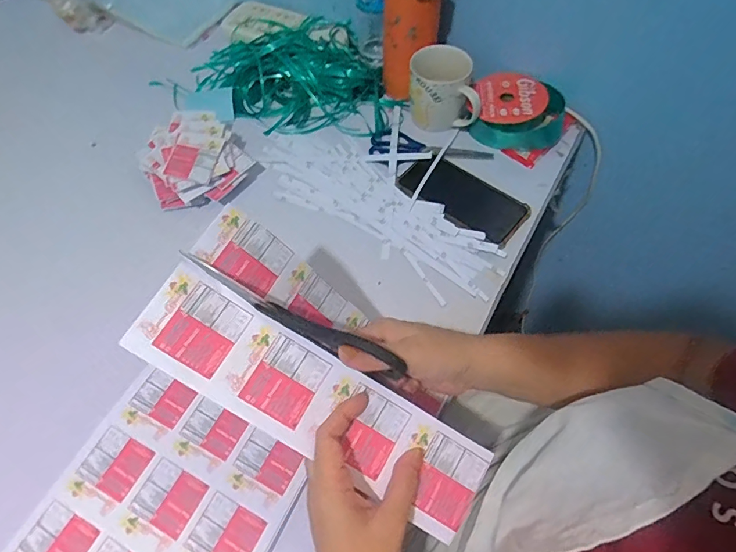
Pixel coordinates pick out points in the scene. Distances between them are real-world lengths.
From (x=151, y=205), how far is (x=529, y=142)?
21.14 inches

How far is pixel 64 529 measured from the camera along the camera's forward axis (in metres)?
0.411

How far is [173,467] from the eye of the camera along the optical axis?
434 mm

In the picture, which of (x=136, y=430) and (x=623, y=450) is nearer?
(x=623, y=450)

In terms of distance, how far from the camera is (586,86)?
1.927 feet

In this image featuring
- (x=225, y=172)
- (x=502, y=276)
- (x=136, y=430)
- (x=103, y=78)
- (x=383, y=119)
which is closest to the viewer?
(x=136, y=430)

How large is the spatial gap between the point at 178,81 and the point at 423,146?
16.99 inches

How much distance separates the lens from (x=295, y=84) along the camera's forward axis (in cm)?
69.7

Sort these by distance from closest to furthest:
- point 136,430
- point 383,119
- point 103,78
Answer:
point 136,430 < point 383,119 < point 103,78

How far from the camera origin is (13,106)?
2.520ft

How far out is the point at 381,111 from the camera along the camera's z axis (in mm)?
692

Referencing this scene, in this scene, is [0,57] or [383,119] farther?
[0,57]

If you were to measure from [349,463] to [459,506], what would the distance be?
9.2cm

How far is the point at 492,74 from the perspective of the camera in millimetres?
676

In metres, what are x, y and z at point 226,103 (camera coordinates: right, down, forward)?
(-0.224, -0.274, 0.712)

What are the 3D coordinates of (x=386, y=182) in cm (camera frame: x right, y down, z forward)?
(2.5, -12.8, 61.1)

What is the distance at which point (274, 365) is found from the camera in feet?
1.151

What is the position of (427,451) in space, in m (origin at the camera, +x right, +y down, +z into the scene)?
(0.048, 0.139, 0.358)

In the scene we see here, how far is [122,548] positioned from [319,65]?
66.0 cm

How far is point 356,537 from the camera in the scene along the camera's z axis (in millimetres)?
299

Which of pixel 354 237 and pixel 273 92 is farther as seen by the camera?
pixel 273 92

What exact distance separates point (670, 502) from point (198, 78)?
2.668 ft

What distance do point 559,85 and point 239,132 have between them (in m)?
0.468
